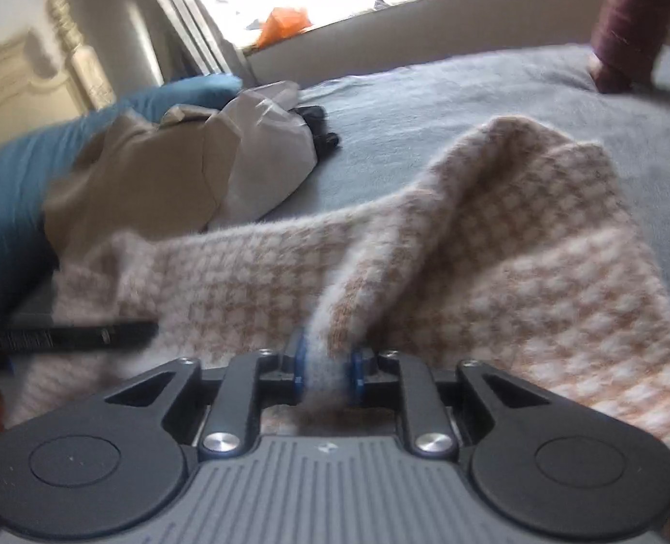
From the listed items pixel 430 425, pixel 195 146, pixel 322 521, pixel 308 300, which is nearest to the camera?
pixel 322 521

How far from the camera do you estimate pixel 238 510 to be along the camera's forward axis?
4.4 centimetres

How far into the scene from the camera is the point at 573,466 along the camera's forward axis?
0.156 ft

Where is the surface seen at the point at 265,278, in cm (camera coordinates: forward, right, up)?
(15.6, -3.0, -0.3)

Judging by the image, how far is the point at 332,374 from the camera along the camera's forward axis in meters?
0.114

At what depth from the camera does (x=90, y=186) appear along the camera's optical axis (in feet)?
1.174

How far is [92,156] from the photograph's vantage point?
40.8 cm

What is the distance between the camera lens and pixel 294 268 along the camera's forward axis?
0.497ft

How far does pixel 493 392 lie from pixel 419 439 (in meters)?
0.024

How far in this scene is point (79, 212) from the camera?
36.5 cm

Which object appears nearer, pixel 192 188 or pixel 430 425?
pixel 430 425

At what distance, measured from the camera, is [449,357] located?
5.15 inches

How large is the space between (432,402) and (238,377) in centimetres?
4.6

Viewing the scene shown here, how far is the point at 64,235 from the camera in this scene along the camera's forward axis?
1.259ft

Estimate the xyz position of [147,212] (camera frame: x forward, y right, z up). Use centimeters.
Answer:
(34.3, -19.7, 6.3)

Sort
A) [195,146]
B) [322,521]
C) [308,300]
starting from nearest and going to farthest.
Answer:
[322,521], [308,300], [195,146]

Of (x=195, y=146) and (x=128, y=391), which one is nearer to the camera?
(x=128, y=391)

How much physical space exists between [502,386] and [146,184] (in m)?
0.372

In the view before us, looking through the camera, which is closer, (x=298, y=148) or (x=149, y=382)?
(x=149, y=382)

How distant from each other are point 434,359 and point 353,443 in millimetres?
79

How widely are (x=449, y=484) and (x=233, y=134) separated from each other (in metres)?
0.353

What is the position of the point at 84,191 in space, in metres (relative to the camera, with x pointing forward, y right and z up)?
(0.361, -0.308, 0.099)

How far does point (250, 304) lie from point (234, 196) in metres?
0.217
